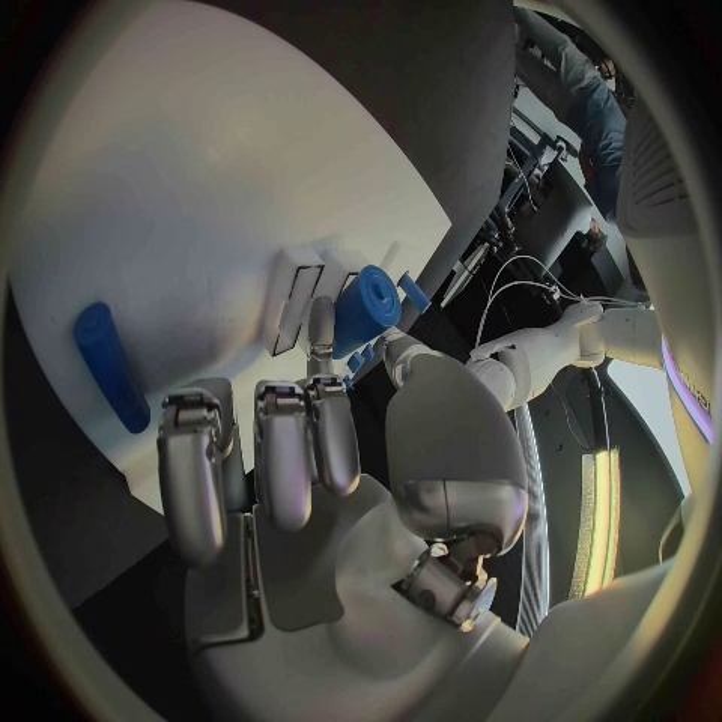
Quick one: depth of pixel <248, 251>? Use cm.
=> About 7.6 centimetres
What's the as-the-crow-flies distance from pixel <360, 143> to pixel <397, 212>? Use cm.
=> About 7.3 centimetres
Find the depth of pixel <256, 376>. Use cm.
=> About 14.6 centimetres
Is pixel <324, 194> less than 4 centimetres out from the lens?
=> No
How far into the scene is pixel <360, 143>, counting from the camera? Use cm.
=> About 8.0 centimetres
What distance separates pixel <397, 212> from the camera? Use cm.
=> About 14.5 centimetres
